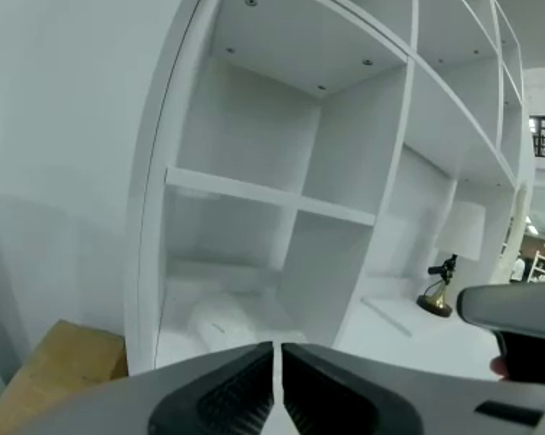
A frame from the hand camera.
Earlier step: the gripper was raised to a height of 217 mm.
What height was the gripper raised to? 217 mm
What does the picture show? A wrist or gripper camera's view of a white shelving unit with open compartments, a small lamp on the right, a brown box at the lower left, and dark gripper jaws at the bottom.
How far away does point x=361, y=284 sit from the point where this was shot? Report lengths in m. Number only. 0.286
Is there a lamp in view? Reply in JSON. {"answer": "yes"}
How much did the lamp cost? The photo can't show what the lamp cost.
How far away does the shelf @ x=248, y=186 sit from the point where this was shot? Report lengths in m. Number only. 0.209
